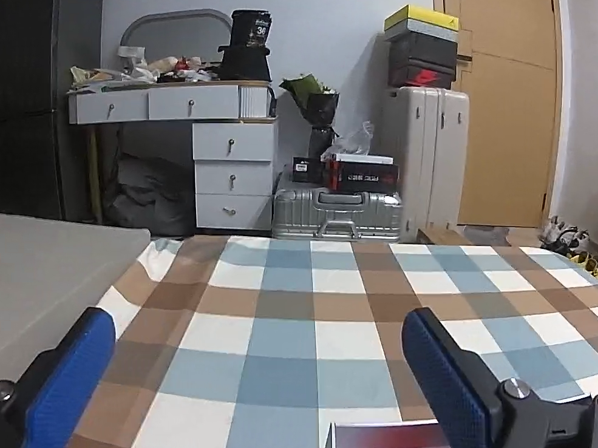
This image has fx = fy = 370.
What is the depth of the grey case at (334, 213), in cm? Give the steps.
True size ≈ 45.5 cm
Edges: (273, 211), (400, 216)
Apparent size = √((400 − 273)² + (216 − 211)²) = 127 px
Depth = focal length × true size / apparent size = 370 × 45.5 / 127 = 132.6 cm
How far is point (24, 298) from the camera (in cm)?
30.0
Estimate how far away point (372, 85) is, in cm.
179.4
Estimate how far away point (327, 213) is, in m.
1.29
